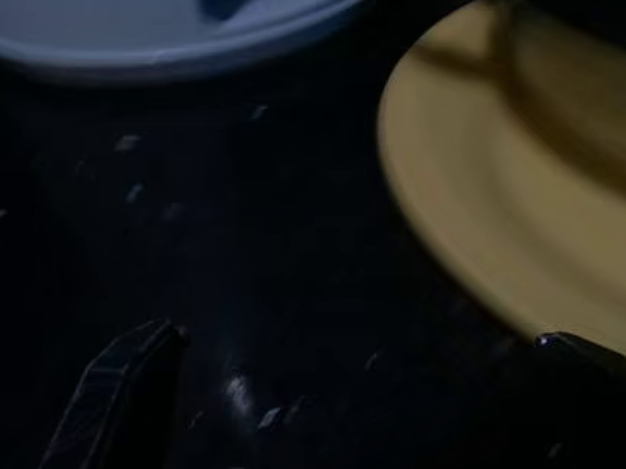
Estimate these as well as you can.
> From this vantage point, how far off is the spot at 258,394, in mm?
140
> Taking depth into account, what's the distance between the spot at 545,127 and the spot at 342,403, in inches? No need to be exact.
4
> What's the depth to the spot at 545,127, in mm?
189
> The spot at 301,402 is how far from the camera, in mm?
138
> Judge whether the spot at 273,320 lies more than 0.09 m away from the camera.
Yep
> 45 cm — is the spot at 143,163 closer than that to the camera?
Yep
